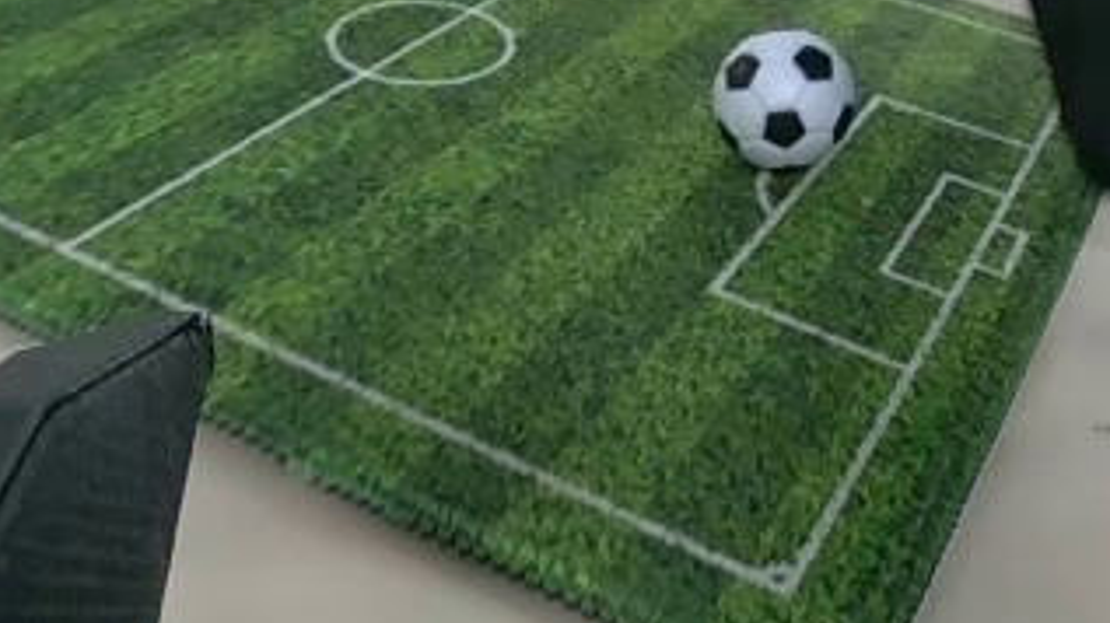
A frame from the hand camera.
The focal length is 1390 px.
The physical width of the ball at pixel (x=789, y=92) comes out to 2.3 centimetres.
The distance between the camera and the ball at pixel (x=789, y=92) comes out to 22.1 centimetres.
